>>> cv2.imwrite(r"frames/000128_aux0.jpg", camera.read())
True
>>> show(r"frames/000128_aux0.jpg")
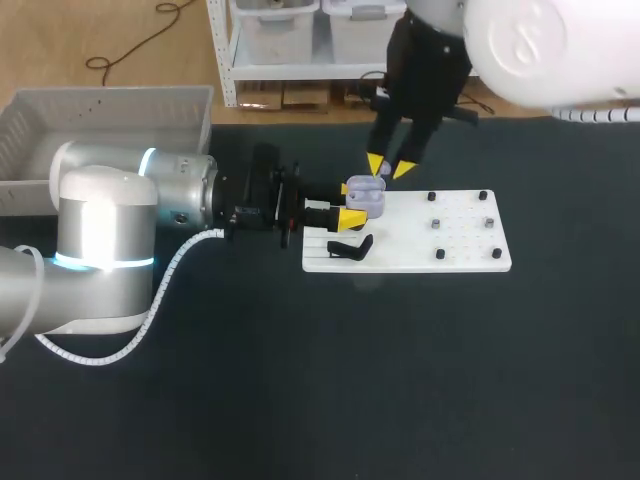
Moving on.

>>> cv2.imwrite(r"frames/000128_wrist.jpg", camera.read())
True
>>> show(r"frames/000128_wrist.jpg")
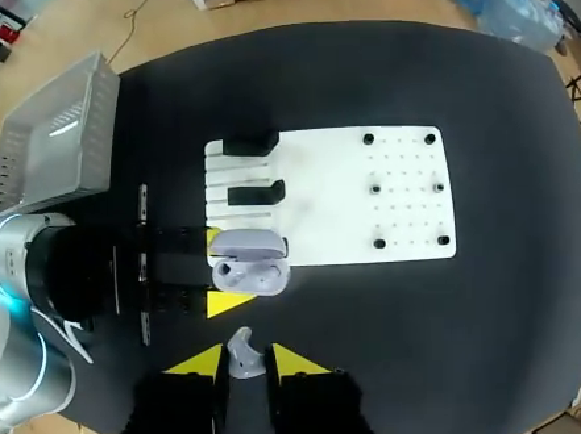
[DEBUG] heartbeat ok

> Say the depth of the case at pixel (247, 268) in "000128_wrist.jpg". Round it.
approximately 0.18 m
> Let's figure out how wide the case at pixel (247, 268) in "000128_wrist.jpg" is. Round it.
approximately 0.05 m
